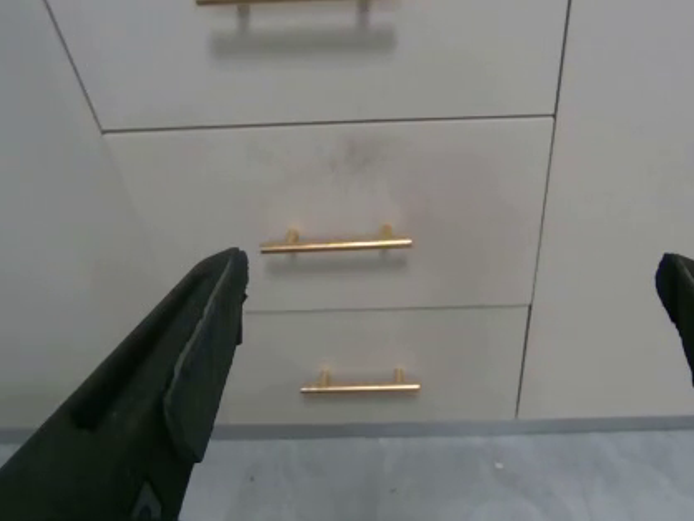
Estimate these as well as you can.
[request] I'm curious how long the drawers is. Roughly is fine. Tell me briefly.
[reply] Roughly 41 cm.
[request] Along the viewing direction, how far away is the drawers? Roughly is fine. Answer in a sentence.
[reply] The camera is 57 cm from the drawers.
